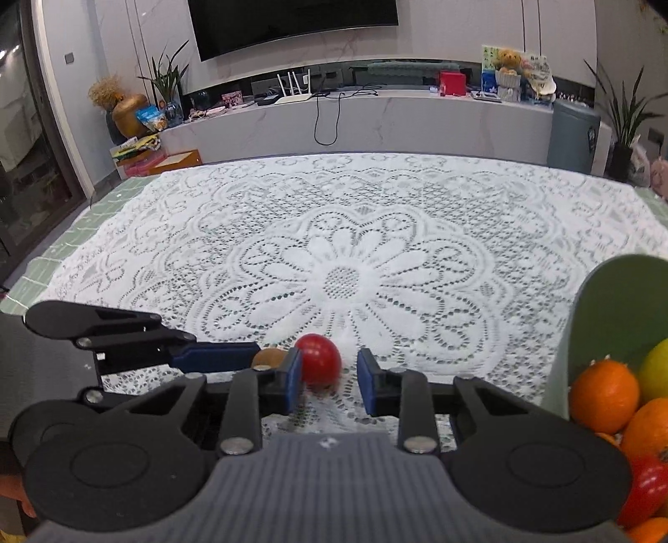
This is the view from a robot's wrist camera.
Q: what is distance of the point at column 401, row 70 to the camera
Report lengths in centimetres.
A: Somewhere near 145.4 cm.
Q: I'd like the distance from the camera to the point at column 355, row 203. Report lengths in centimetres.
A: About 34.1 cm.
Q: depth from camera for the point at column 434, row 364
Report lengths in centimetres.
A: The point at column 434, row 364 sits about 18.4 cm away.
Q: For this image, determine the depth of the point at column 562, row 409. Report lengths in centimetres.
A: Somewhere near 7.3 cm.
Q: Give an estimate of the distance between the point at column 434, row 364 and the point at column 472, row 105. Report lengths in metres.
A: Straight line: 1.531 m.
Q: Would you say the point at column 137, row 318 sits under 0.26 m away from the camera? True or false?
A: True
